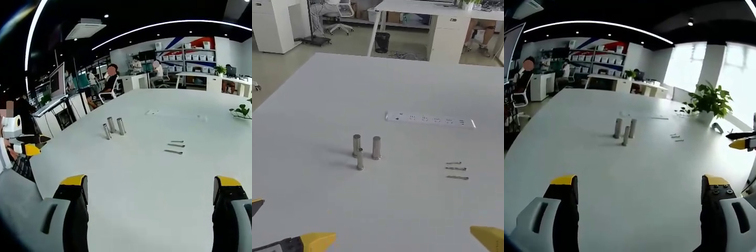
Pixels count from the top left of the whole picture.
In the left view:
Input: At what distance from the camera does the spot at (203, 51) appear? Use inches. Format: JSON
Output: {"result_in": 118.6}
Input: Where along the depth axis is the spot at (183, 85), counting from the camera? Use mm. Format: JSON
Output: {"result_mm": 3971}
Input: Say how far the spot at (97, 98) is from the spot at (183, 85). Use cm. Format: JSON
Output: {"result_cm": 353.2}
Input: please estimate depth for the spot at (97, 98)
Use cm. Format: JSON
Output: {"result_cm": 242.3}
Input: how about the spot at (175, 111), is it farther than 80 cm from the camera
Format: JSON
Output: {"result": false}
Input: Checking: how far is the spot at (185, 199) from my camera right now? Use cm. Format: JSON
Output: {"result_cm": 16.3}
